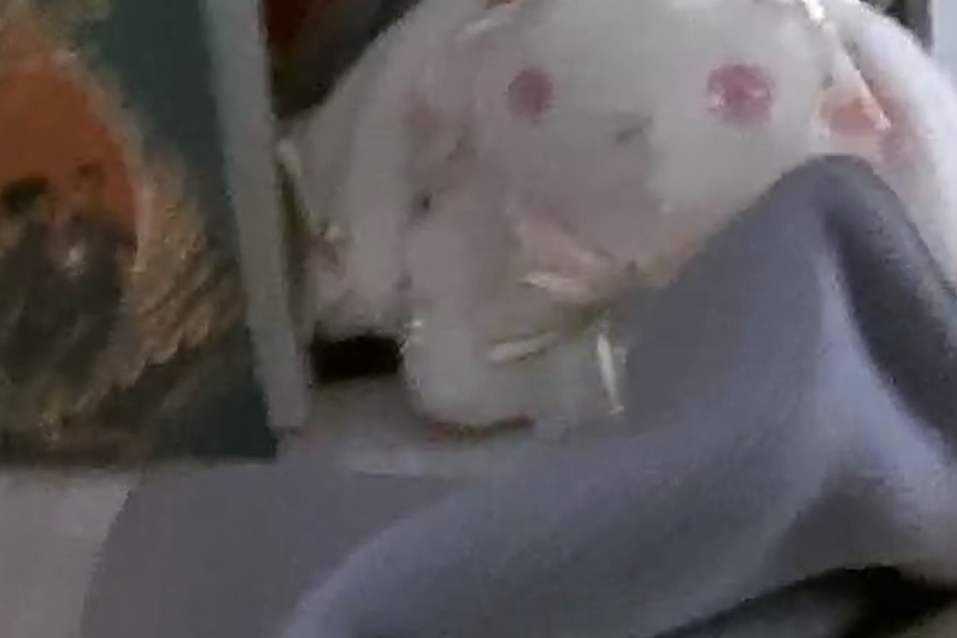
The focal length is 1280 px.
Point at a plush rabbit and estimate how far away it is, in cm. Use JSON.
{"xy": [551, 132], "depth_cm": 37.1}
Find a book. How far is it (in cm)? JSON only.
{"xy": [38, 40], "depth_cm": 39.1}
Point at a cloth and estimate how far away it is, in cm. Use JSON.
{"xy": [826, 425], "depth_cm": 15.8}
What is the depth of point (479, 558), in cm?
15.9
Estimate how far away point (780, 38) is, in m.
0.356
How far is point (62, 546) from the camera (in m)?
0.409
